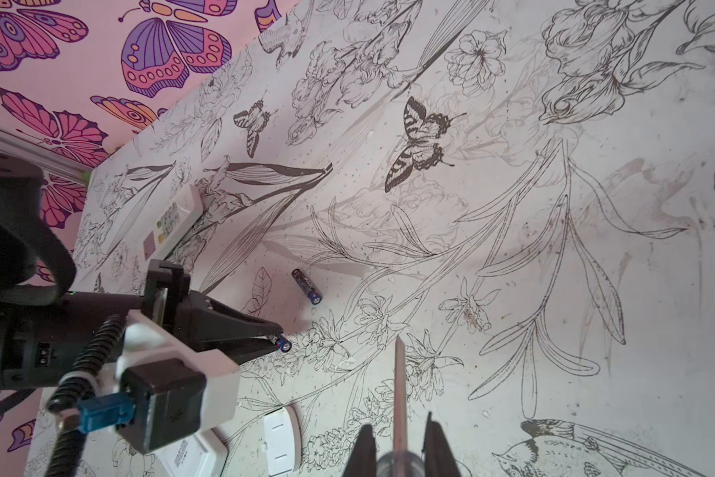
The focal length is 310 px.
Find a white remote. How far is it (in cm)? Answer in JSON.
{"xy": [171, 226], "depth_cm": 42.7}
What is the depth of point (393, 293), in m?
0.261
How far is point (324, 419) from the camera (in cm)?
26.5
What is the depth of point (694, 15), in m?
0.204
